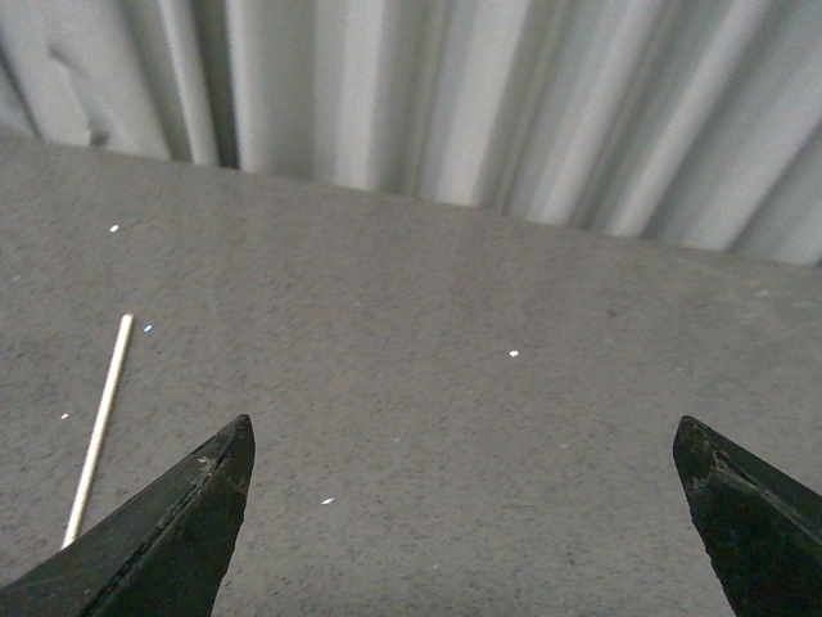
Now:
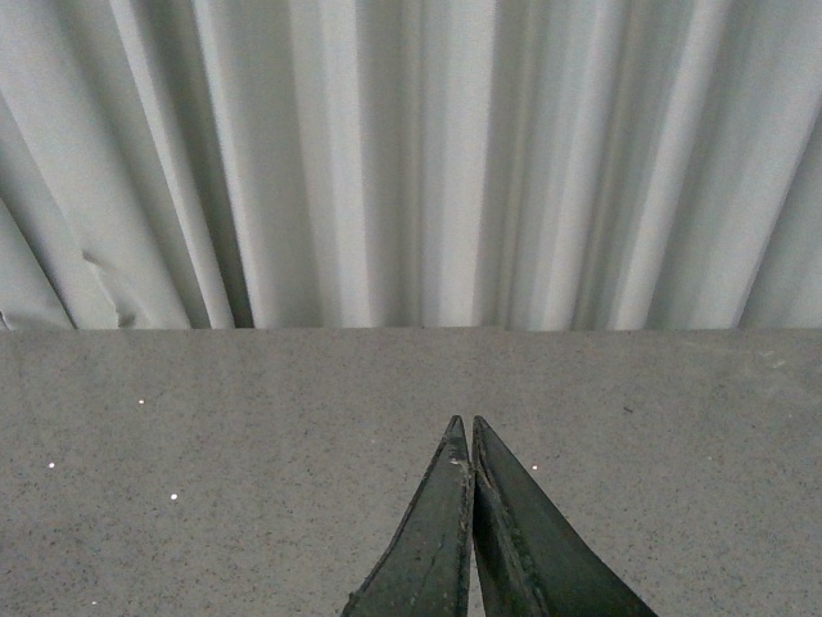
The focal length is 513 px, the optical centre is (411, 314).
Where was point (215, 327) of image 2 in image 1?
[197, 162]
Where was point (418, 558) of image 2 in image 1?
on the gripper
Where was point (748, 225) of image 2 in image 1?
[775, 147]
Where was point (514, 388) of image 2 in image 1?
[504, 275]
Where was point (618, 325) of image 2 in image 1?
[616, 230]
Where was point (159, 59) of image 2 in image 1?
out of view
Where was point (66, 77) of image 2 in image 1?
out of view
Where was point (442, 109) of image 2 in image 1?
out of view
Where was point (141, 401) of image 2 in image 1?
[115, 228]
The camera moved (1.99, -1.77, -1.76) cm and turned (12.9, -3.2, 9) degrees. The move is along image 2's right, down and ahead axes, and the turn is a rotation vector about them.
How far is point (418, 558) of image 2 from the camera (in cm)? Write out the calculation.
Same point in image 1: it moves with the camera, so can't triangulate
Depth ≈ 6.4 cm
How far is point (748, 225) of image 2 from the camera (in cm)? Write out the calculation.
Same point in image 1: (775, 147)
Lens distortion: small
Without the rotation = (775, 147) rotated by (-12.9, 3.2, -9) degrees = (775, 208)
Shift in x = 775 - 748 = 27 px
Pixels from centre = 775 - 411 = 364 px
Depth = (focal length · move right - pixels from centre · move ahead) / shift = (513 · 1.99 - 364 · (-1.76)) / 27 = (1020.87 - (-640.64)) / 27 = 1661.51 / 27 = 61.5 cm
